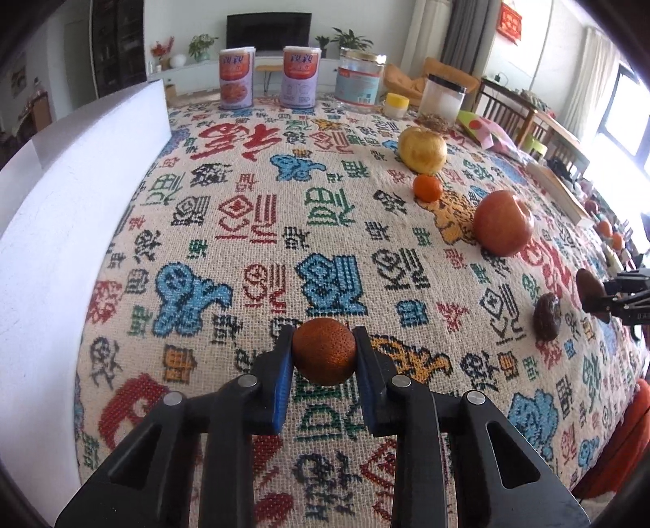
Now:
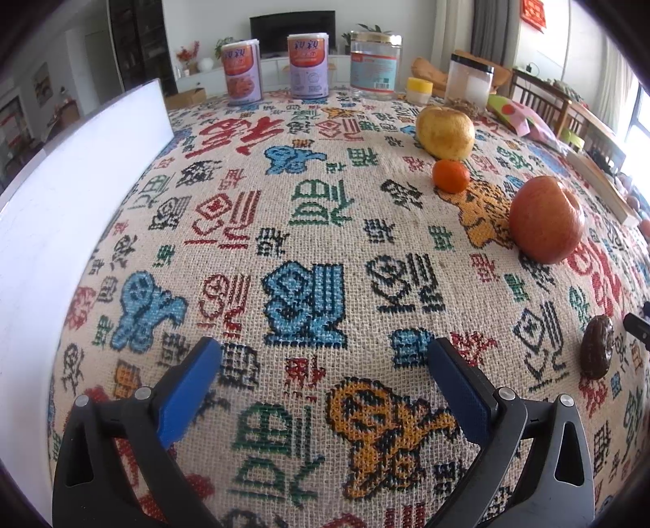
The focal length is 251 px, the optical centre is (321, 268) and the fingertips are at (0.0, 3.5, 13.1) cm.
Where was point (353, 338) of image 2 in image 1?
[371, 308]
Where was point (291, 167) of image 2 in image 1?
[298, 175]
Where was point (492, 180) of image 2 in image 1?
[459, 190]
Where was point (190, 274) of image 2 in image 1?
[228, 264]
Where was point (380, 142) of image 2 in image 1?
[367, 156]
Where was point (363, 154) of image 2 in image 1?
[355, 166]
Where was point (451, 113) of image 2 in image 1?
[429, 135]
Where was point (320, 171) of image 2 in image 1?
[323, 180]
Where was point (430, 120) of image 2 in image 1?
[412, 141]
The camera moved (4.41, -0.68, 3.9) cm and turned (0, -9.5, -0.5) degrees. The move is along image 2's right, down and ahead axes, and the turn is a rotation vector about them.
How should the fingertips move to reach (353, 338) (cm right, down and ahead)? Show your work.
Match in image 1: (371, 308)
Lens distortion: small
Corrected for the turn = (371, 308) rotated by (0, 9.5, 0.5) degrees = (416, 311)
Shift in x = 416 - 353 = 63 px
Pixels from centre = 416 - 321 = 95 px
Depth = (focal length * move right - pixels from centre * move ahead) / shift = (251 * 4.41 - 95 * 3.9) / 63 = (1106.91 - 370.5) / 63 = 736.41 / 63 = 11.7 cm
Right of the camera ~ 1.6 cm
Down from the camera ~ 3.4 cm
Offset = (right, down, depth) - fingertips = (1.6, 3.4, 11.7) - (0.0, 3.5, 13.1) = (1.6, -0.1, -1.4) cm
Is that point where the fingertips would close? yes
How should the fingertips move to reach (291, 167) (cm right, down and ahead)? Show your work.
Match in image 1: (298, 175)
Lens distortion: small
Corrected for the turn = (298, 175) rotated by (0, 9.5, 0.5) degrees = (341, 175)
Shift in x = 341 - 291 = 50 px
Pixels from centre = 341 - 321 = 20 px
Depth = (focal length * move right - pixels from centre * move ahead) / shift = (251 * 4.41 - 20 * 3.9) / 50 = (1106.91 - 78) / 50 = 1028.91 / 50 = 20.6 cm
Right of the camera ~ -2.6 cm
Down from the camera ~ -8.8 cm
Offset = (right, down, depth) - fingertips = (-2.6, -8.8, 20.6) - (0.0, 3.5, 13.1) = (-2.6, -12.3, 7.5) cm
Is that point where the fingertips would close? no
